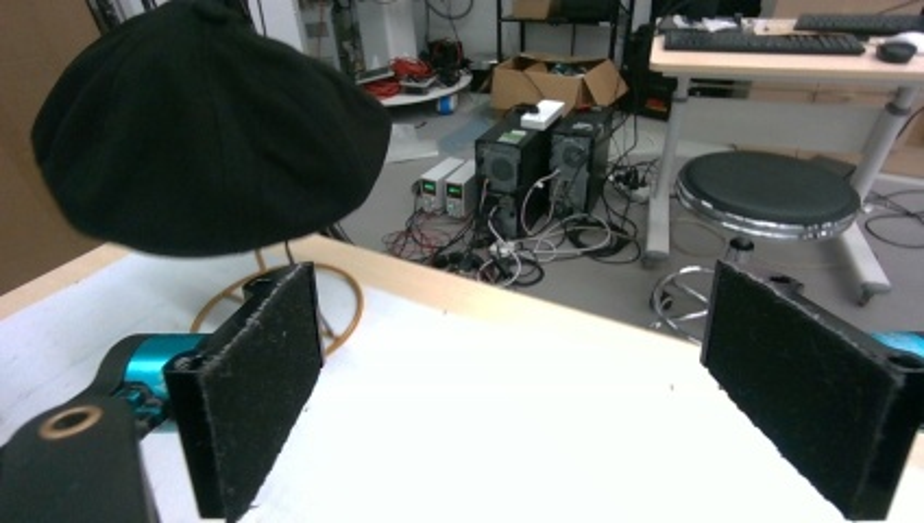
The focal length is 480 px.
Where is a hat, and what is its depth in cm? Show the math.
Position in the image: (210, 140)
Endpoints: (145, 249), (271, 40)
Apparent size = √((271 − 145)² + (249 − 40)²) = 244 px
Physical size ≈ 15.2 cm
Depth = focal length × physical size / apparent size = 480 × 15.2 / 244 = 29.9 cm
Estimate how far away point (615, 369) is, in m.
0.378
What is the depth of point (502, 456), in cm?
32.1
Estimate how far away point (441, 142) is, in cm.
250.3
